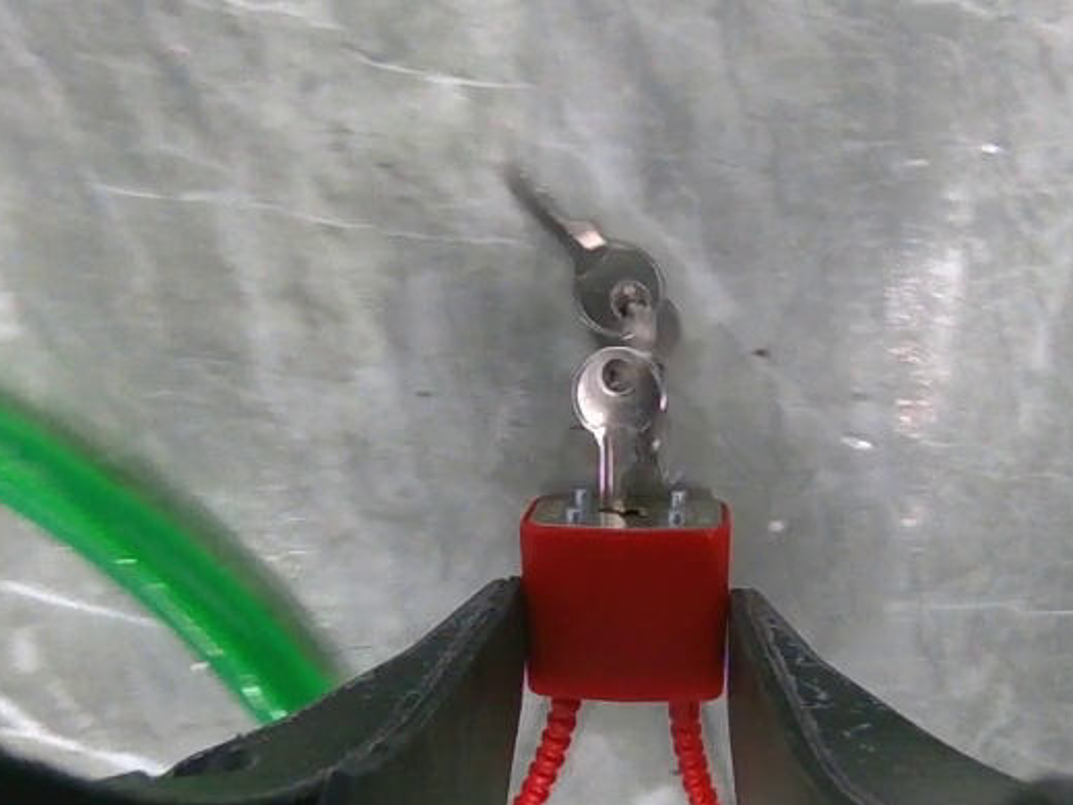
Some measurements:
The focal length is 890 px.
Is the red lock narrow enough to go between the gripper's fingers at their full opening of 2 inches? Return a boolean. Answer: True
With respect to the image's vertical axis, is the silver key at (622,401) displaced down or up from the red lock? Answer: up
